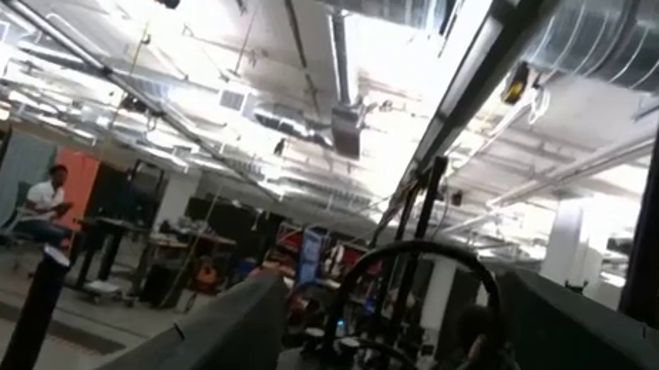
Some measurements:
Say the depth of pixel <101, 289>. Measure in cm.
Approximately 533.5 cm.
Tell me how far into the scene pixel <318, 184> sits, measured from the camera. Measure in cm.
The camera is 572.1 cm from pixel <318, 184>.
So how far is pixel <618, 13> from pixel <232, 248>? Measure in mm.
About 4705 mm.
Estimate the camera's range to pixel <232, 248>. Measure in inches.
Pixel <232, 248> sits about 226.0 in away.
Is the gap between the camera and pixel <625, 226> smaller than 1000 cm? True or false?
true
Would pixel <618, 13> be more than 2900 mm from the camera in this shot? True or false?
false
